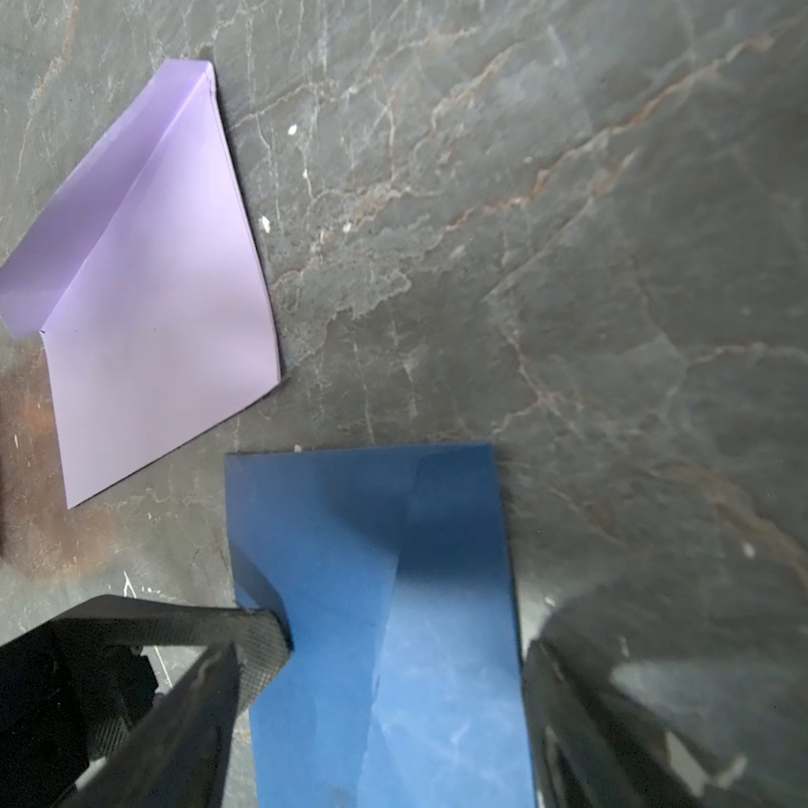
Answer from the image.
Query: Which gripper-frame move puts the fingers right at the blue paper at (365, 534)? Reply in plain English.
Result: Move 0.7 cm to the left, 0.5 cm up and 3.2 cm forward.
Query: How much lateral travel brings the tool tip in line with the purple sheet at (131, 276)? Reply in plain English.
Result: 11.7 cm to the left to line up with the purple sheet.
Query: how much further forward from fingertips to the purple sheet
Reply in plain English.
Result: 14.2 cm or so.
